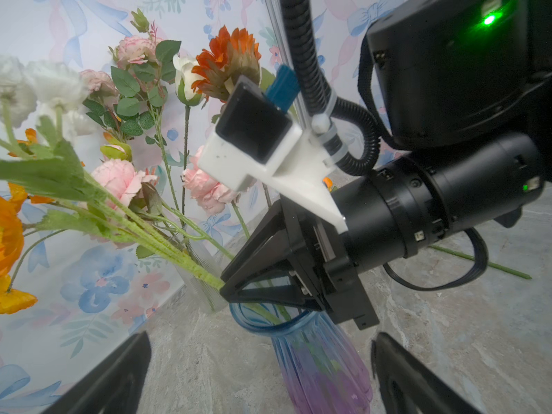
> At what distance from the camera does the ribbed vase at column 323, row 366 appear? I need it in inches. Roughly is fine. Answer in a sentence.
The ribbed vase at column 323, row 366 has a depth from the camera of 9 in.
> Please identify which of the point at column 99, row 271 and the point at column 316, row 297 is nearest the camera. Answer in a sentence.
Of the two, the point at column 99, row 271 and the point at column 316, row 297, the one nearest the camera is the point at column 316, row 297.
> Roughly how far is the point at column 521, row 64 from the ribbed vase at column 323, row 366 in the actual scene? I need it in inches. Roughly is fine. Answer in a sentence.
Measured in 3D, the distance from the point at column 521, row 64 to the ribbed vase at column 323, row 366 is 10 in.
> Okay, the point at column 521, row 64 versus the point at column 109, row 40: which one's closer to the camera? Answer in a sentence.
Checking the point at column 521, row 64 against the point at column 109, row 40, the one with less depth is the point at column 521, row 64.
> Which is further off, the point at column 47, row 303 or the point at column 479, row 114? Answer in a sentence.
Between the point at column 47, row 303 and the point at column 479, row 114, the object deeper in the scene is the point at column 47, row 303.
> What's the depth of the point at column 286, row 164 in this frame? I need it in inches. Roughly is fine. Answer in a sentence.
Seen from the camera, the point at column 286, row 164 lies at a depth of 5 in.
